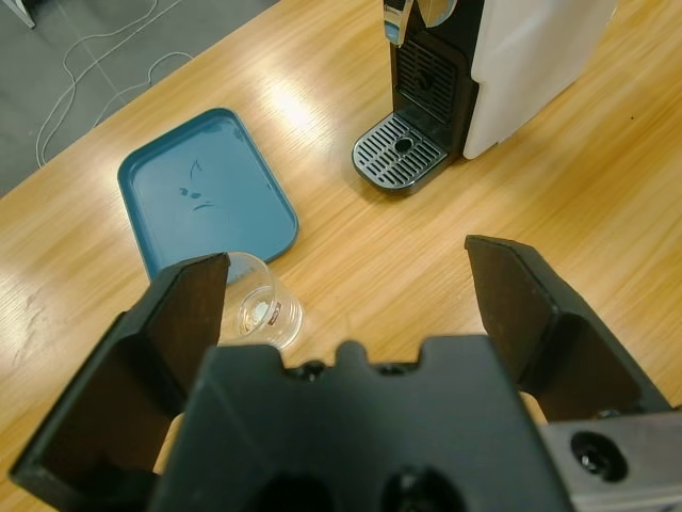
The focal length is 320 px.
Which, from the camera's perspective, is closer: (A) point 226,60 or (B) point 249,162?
(B) point 249,162

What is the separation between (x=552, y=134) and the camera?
33.5cm

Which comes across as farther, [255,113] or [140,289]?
[255,113]

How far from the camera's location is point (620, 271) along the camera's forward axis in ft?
0.911

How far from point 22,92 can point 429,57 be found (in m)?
2.806

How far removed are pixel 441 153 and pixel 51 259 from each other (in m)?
0.472

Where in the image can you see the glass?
(263, 309)

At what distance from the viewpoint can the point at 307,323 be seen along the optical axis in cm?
30.6

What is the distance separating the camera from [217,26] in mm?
1746

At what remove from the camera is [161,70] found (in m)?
1.689

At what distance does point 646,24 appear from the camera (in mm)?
368

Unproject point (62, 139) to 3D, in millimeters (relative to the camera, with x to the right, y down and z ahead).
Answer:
(-1502, -722, 1628)

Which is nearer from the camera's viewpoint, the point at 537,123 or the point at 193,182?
the point at 537,123

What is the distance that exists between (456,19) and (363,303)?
22.6 cm

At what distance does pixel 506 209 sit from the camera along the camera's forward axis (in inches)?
12.35

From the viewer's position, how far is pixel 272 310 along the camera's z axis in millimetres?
235

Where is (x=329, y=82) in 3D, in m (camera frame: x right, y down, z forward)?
(-0.024, -0.252, 0.411)

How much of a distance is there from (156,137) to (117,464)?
0.474m
